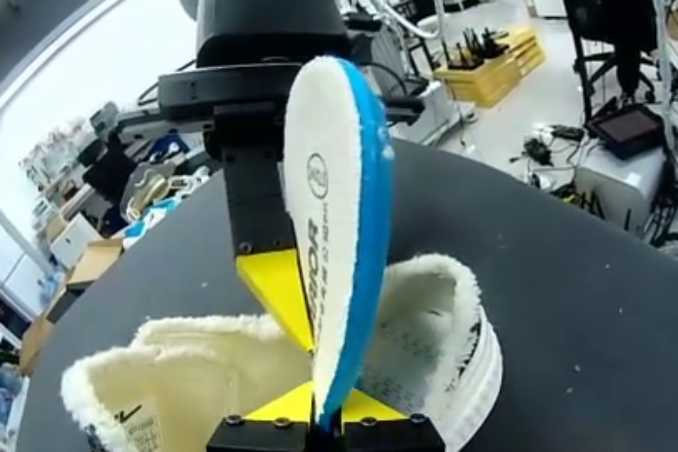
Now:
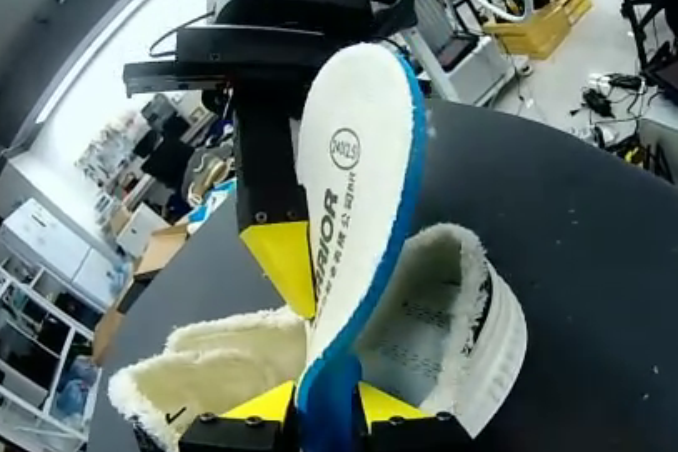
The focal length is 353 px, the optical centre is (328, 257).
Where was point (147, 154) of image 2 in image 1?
[90, 163]
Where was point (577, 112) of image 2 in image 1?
[516, 160]
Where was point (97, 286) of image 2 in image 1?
[27, 293]
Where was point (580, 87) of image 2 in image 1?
[523, 136]
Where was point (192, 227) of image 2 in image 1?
[127, 242]
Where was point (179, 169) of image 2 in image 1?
[119, 182]
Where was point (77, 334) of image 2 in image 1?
[4, 341]
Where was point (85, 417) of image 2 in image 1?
[9, 428]
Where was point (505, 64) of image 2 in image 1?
[451, 109]
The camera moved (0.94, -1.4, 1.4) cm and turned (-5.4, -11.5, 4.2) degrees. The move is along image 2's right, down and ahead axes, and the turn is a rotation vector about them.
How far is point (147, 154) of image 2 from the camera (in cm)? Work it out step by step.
Match in image 1: (90, 163)
Lens distortion: too large to triangulate
Depth by eye ≈ 291.5 cm
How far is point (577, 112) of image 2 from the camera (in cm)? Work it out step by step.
Match in image 1: (516, 160)
Lens distortion: too large to triangulate
Depth by eye ≈ 112.7 cm
